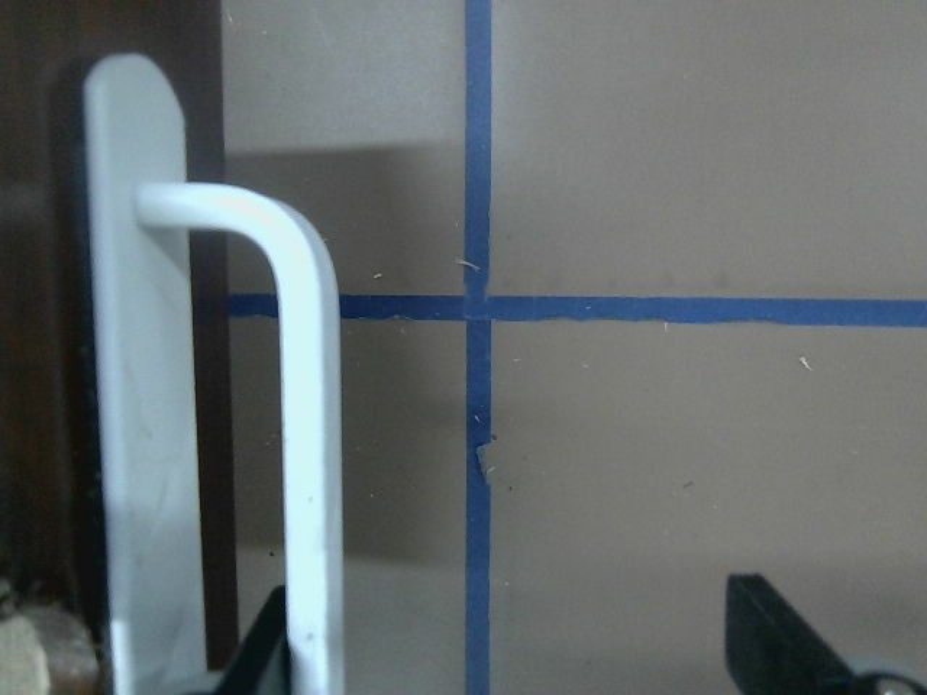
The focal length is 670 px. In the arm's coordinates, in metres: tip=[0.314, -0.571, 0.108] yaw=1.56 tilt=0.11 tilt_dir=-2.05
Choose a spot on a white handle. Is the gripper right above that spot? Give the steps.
White handle: at (284, 235)
Spot straight below the gripper: (526, 478)
Gap right in the picture ≈ -0.041 m
Gap up in the picture ≈ 0.082 m
Picture right, in the arm's axes = (cos(yaw), sin(yaw)) = (cos(1.56), sin(1.56)) = (0.011, 1.000)
Picture up, in the arm's axes = (-sin(yaw), cos(yaw)) = (-1.000, 0.011)
Move = gap right × picture right + gap up × picture up = -0.041 × (0.011, 1.000) + 0.082 × (-1.000, 0.011) = (-0.082, -0.040) m
Goal = tip + move = (0.314, -0.571) + (-0.082, -0.040) = (0.232, -0.611) m
Distance to move = √((-0.082)² + (-0.040)²) = 0.091 m
Lined up (within 0.02 m)? 0.091 ≥ 0.02, so no
